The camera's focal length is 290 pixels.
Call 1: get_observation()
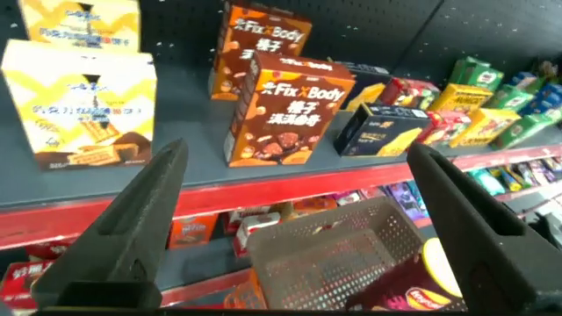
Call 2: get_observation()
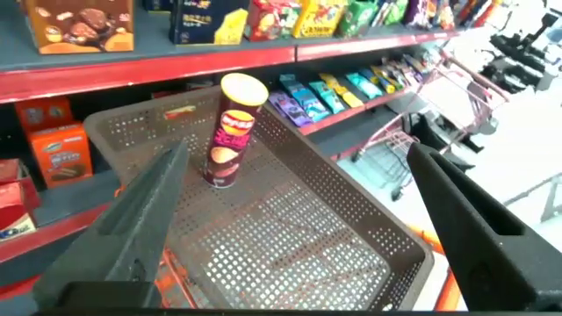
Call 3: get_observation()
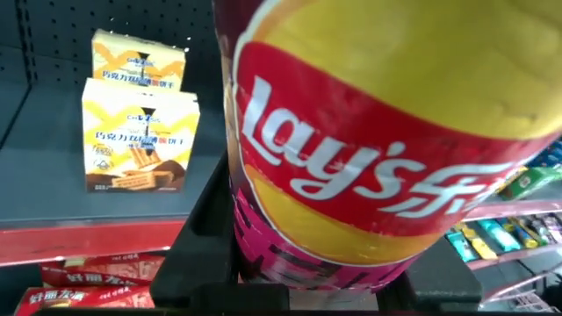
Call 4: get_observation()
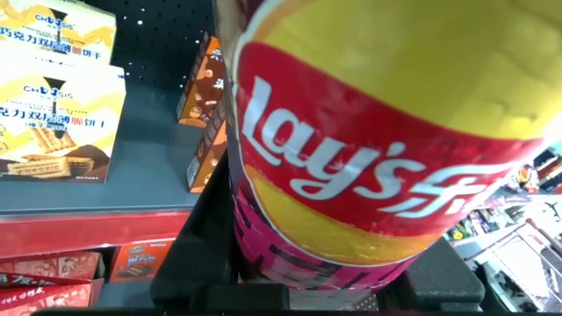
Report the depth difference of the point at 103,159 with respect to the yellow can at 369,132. about 28.4 centimeters
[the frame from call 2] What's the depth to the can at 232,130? about 45.9 centimeters
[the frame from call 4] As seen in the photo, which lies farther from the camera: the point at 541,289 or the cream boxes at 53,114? the point at 541,289
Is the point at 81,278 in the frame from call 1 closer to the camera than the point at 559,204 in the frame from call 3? yes
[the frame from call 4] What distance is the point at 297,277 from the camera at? about 7.3 centimeters
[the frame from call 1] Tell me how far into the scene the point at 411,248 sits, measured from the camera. about 55.5 centimeters
